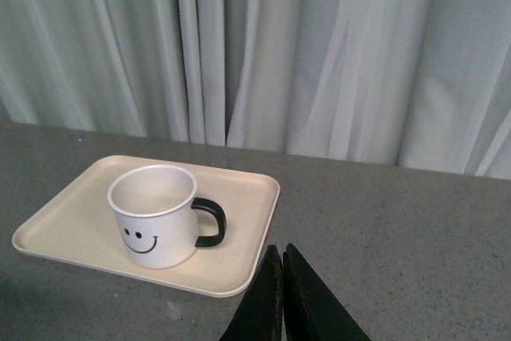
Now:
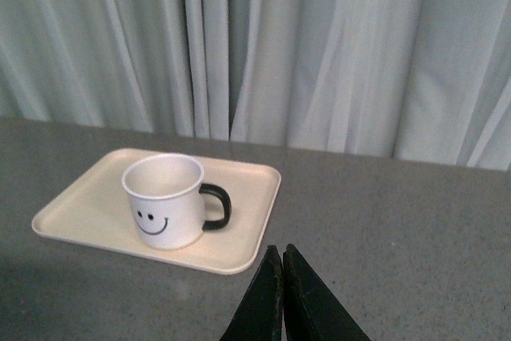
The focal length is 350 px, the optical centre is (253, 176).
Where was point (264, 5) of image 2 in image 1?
[262, 5]
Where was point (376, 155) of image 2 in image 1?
[380, 163]
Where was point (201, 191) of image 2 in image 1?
[193, 207]
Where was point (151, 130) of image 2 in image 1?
[144, 134]
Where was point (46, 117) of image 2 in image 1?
[34, 121]
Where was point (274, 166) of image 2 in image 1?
[273, 174]
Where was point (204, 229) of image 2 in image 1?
[197, 246]
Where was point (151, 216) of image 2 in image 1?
[139, 235]
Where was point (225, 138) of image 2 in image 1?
[221, 144]
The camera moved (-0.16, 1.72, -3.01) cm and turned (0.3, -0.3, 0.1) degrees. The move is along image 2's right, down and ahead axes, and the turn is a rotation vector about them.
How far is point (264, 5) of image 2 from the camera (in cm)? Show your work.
Same point in image 1: (262, 5)
Lens distortion: small
With the camera's turn undone = (262, 5) rotated by (-0.3, 0.3, -0.1) degrees = (264, 7)
Shift in y = 7 - 5 = 2 px, too small to triangulate
Depth ≈ 52.3 cm
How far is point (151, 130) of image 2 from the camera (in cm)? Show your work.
Same point in image 1: (144, 134)
Lens distortion: small
With the camera's turn undone = (144, 134) rotated by (-0.3, 0.3, -0.1) degrees = (146, 136)
Shift in y = 136 - 130 = 6 px, too small to triangulate
Depth ≈ 71.6 cm
